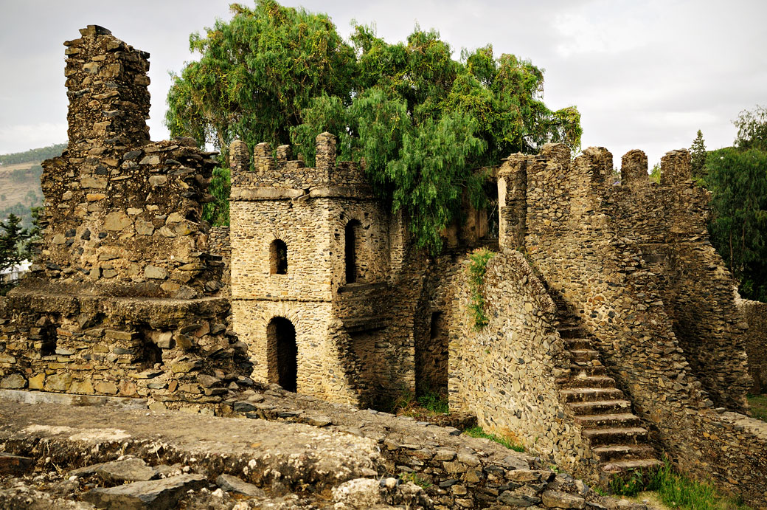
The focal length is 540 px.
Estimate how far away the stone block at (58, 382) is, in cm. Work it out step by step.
Edges: (46, 381), (71, 381)
Physical size: about 30.1 cm
Apparent size = 71 - 46 = 25 px
Distance from the camera = focal length * physical size / apparent size = 540 * 30.1 / 25 = 650.2 cm
